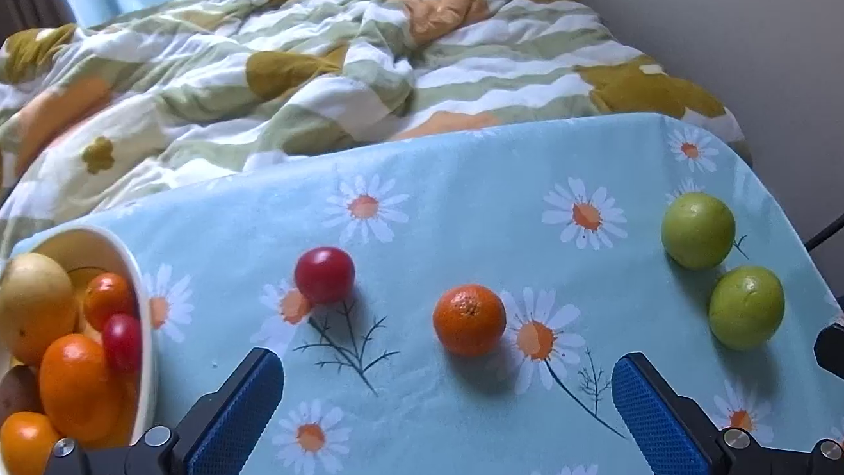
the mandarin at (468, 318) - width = 0.03 meters
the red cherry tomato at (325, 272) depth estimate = 0.19 meters
